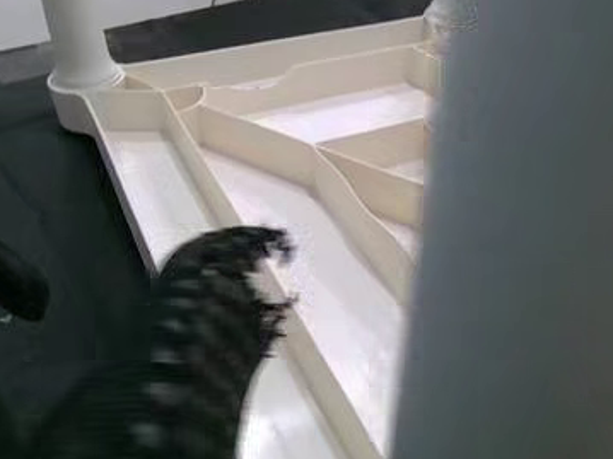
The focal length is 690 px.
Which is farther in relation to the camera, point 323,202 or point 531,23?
point 323,202

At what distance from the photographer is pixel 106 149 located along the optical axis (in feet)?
1.38

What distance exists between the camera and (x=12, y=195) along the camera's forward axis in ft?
1.36

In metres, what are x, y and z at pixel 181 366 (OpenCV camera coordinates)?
(-0.012, 0.014, 0.071)

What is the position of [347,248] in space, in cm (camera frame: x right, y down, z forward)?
(2.4, 1.0, 37.7)

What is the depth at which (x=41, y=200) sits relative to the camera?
1.344ft

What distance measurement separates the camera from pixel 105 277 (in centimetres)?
35.8

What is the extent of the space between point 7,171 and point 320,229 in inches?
7.68

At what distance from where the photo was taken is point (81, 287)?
35.2cm

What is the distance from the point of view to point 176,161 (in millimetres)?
432

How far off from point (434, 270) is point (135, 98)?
1.332ft

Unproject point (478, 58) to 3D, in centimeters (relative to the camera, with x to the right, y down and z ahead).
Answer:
(1.4, -1.4, 5.6)

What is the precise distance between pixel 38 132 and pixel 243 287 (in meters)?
0.42

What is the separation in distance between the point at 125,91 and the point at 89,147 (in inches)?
1.69

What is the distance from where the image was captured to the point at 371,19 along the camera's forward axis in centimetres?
63.1

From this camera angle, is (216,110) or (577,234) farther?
(216,110)

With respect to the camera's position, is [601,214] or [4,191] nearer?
[601,214]

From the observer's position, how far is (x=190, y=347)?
74 millimetres

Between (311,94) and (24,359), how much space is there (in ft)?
0.91

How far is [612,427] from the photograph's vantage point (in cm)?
5.9
